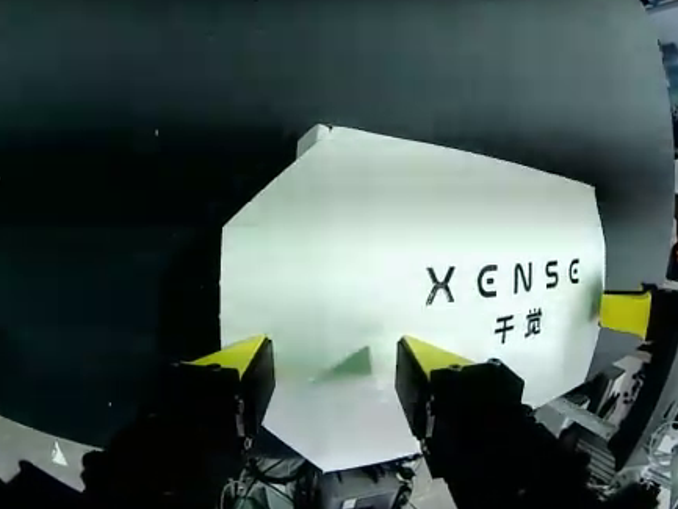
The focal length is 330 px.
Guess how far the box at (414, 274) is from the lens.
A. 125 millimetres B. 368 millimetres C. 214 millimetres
A. 125 millimetres
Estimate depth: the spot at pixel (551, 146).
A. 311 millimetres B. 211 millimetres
B. 211 millimetres
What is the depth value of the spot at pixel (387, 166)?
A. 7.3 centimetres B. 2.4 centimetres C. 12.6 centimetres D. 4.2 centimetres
C. 12.6 centimetres
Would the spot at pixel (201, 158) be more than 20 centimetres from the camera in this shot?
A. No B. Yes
A. No
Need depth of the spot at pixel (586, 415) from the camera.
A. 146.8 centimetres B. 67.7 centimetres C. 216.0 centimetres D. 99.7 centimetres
D. 99.7 centimetres
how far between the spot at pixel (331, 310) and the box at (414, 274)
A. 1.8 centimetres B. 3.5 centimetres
B. 3.5 centimetres
